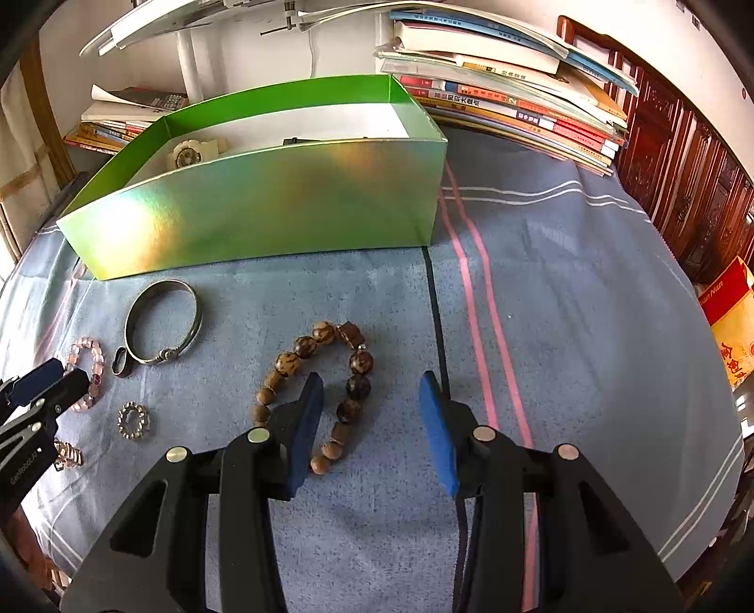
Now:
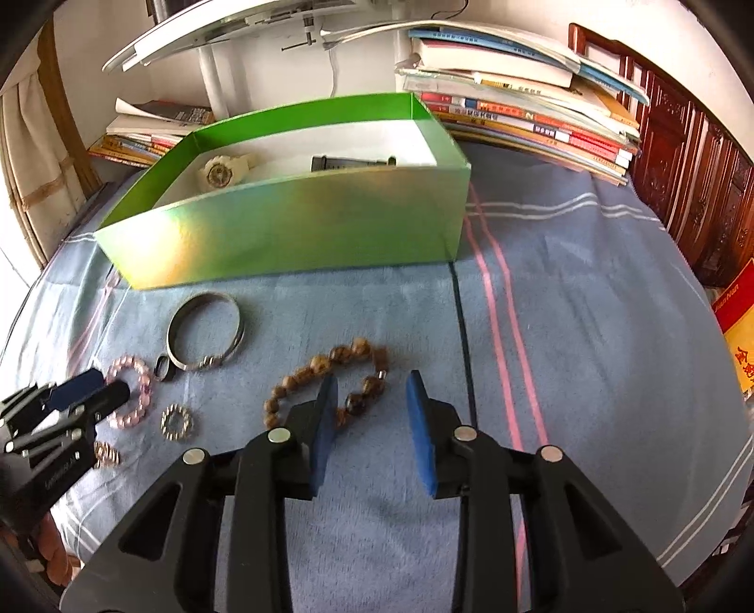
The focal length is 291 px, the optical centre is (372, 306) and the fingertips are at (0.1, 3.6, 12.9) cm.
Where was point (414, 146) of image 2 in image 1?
[391, 129]
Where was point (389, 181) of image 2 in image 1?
[361, 154]
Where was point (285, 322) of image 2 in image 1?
[244, 312]
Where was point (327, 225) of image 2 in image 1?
[295, 205]
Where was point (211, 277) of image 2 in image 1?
[173, 264]
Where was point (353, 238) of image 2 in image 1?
[319, 219]
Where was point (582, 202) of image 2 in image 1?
[565, 190]
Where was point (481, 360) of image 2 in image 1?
[457, 352]
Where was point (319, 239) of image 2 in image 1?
[285, 221]
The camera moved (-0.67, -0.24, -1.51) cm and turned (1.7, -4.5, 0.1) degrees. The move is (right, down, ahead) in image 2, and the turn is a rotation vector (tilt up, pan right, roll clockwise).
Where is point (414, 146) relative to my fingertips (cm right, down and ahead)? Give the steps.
In image 1: (391, 129)
Lens distortion: too large to triangulate
Depth: about 28.1 cm
Right of the camera: about 4.6 cm
Down from the camera: about -17.4 cm
Offset = (right, down, depth) - fingertips = (4.6, -17.4, 28.1) - (0.1, 3.6, 12.9) = (4.5, -21.0, 15.2) cm
Between the fingers? no
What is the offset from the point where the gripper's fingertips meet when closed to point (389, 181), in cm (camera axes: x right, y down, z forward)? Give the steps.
In image 1: (361, 154)
Lens distortion: too large to triangulate
Depth: about 14.1 cm
Right of the camera: about 0.9 cm
Down from the camera: about -6.5 cm
Offset = (right, down, depth) - fingertips = (0.9, -6.5, 14.1) - (0.1, 3.6, 12.9) = (0.8, -10.1, 1.2) cm
Between the fingers? no
